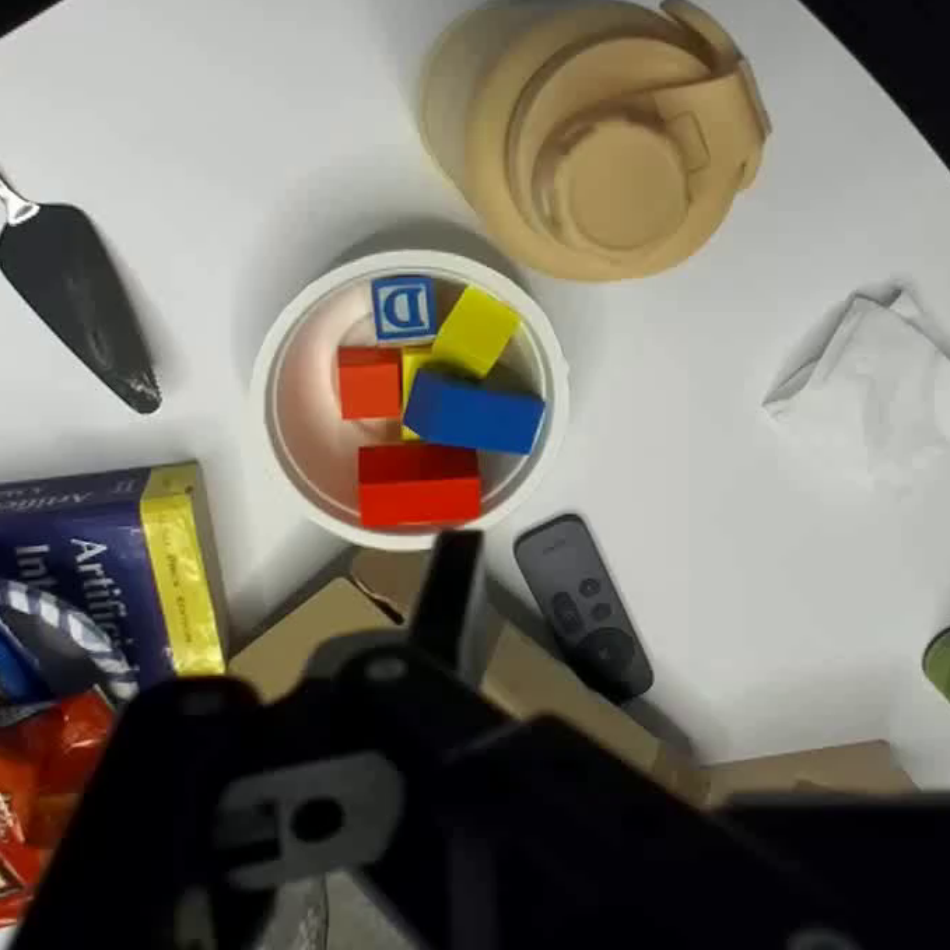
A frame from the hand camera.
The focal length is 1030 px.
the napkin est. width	10.0 centimetres
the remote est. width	4.8 centimetres
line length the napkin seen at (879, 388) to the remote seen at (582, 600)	21.7 centimetres
